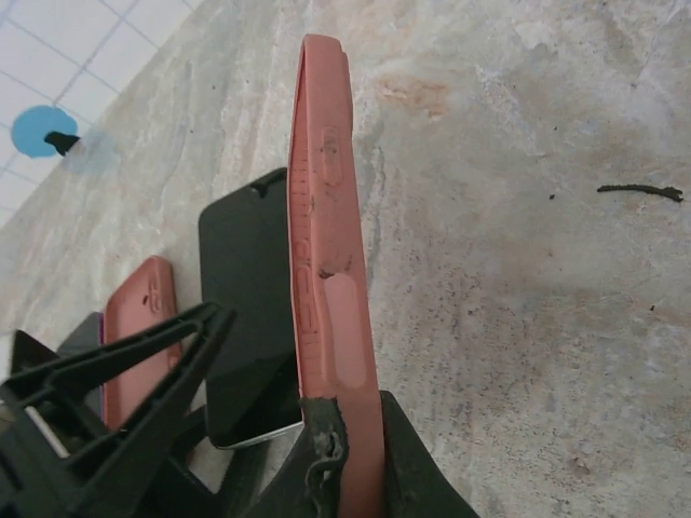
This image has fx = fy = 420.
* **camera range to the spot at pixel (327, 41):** 12 centimetres.
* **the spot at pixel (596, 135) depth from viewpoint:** 16 centimetres.
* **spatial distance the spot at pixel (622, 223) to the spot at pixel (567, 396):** 6 centimetres.
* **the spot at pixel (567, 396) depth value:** 14 centimetres.
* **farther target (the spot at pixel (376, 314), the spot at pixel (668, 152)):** The spot at pixel (376, 314).
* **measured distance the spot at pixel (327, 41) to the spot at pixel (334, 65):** 1 centimetre.
